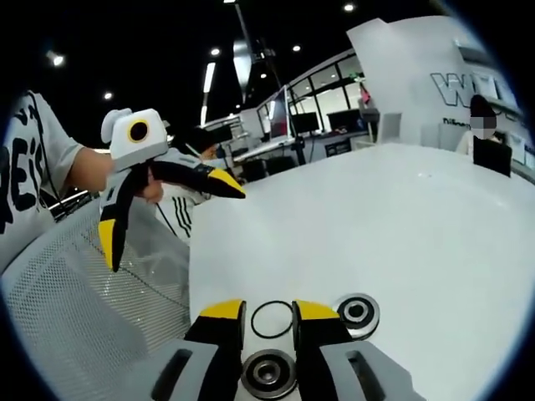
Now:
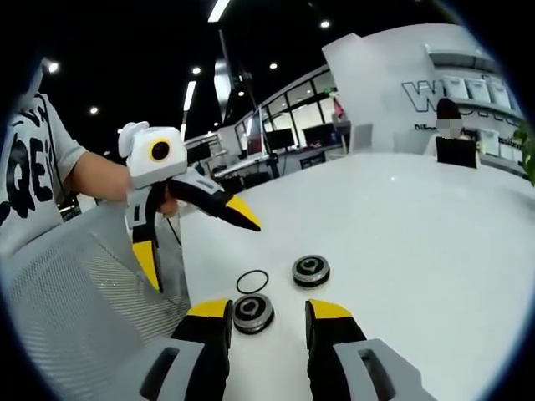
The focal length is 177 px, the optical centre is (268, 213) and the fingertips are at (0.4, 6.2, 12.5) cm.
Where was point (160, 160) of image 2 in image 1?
[139, 141]
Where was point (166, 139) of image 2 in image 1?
[144, 120]
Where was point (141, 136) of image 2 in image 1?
[120, 119]
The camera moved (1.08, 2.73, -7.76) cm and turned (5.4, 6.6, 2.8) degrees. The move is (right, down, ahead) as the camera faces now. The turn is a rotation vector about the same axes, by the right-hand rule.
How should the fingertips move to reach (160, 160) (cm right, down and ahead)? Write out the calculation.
Same point in image 1: (139, 141)
Lens distortion: too large to triangulate
Depth ≈ 17.5 cm
Right of the camera ≈ -12.8 cm
Down from the camera ≈ -6.2 cm
Offset = (right, down, depth) - fingertips = (-12.8, -6.2, 17.5) - (0.4, 6.2, 12.5) = (-13.2, -12.4, 5.0) cm
Would the fingertips close on that exact spot? no
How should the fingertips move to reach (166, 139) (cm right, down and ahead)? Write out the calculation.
Same point in image 1: (144, 120)
Lens distortion: too large to triangulate
Depth ≈ 17.2 cm
Right of the camera ≈ -12.1 cm
Down from the camera ≈ -8.7 cm
Offset = (right, down, depth) - fingertips = (-12.1, -8.7, 17.2) - (0.4, 6.2, 12.5) = (-12.5, -14.9, 4.7) cm
Would the fingertips close on that exact spot? no
